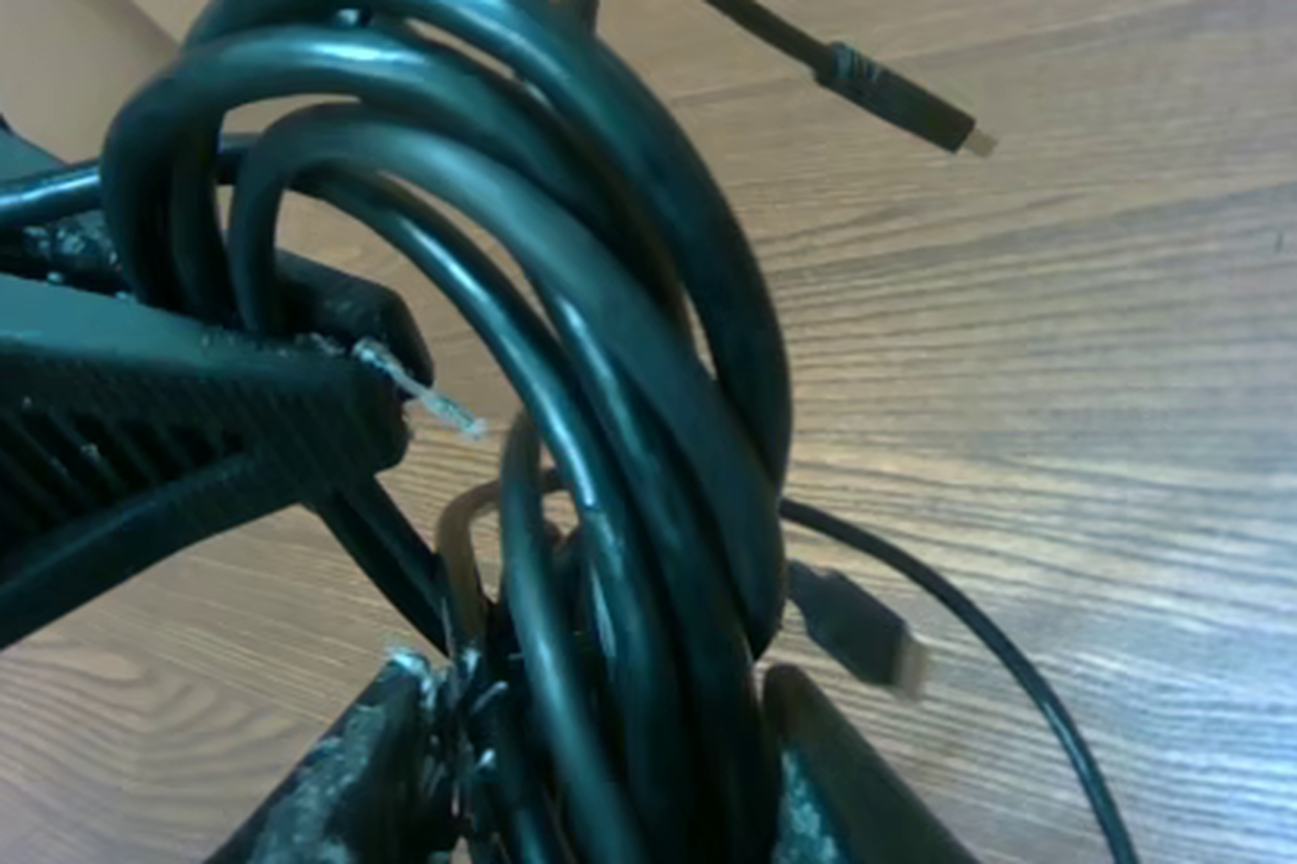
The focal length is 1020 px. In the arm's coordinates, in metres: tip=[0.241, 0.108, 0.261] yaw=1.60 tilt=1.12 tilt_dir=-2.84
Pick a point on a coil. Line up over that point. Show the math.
Coil: pixel (598, 315)
Spot straight below the gripper: (614, 711)
Gap right in the picture: about 0.019 m
Gap up in the picture: about 0.015 m
Picture right, in the arm's axes = (cos(yaw), sin(yaw)) = (cos(1.60), sin(1.60)) = (-0.029, 1.000)
Picture up, in the arm's axes = (-sin(yaw), cos(yaw)) = (-1.000, -0.029)
Move = gap right * picture right + gap up * picture up = 0.019 * (-0.029, 1.000) + 0.015 * (-1.000, -0.029) = (-0.016, 0.019) m
New position = tip + move = (0.241, 0.108) + (-0.016, 0.019) = (0.225, 0.127) m
Distance to move = sqrt((-0.016)^2 + 0.019^2) = 0.025 m
Lined up before the move (within 0.02 m)? 0.025 >= 0.02, so no
